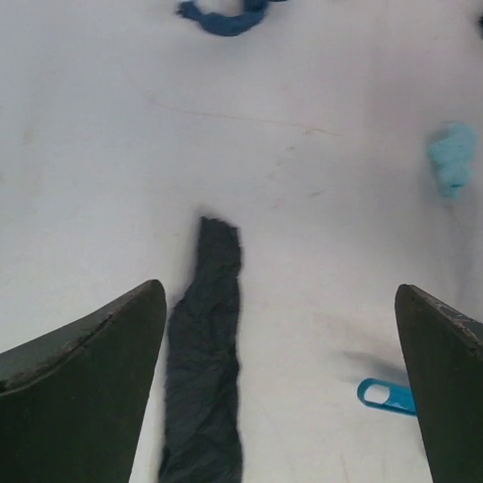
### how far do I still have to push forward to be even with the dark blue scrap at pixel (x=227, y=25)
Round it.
around 9 in

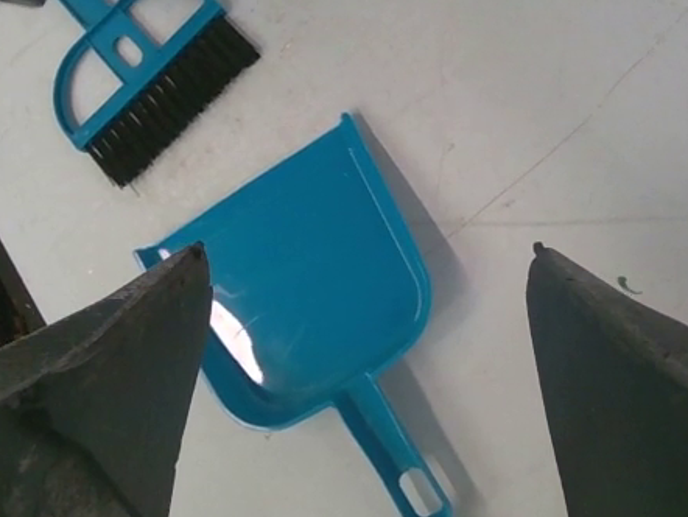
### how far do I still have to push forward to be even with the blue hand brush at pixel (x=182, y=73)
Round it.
around 7 in

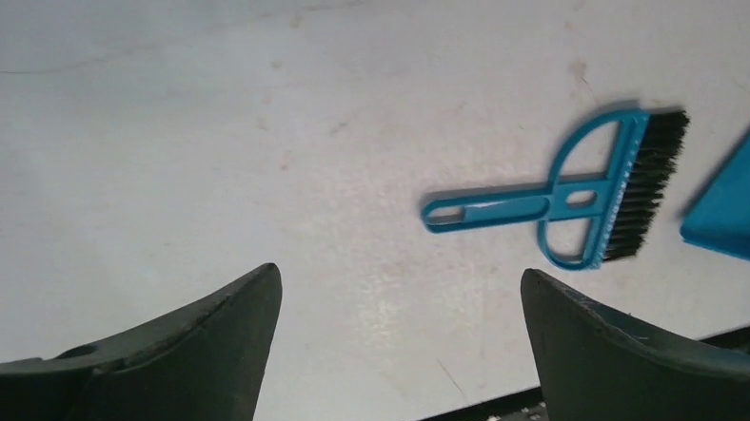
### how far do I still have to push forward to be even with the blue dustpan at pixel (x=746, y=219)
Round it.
around 4 in

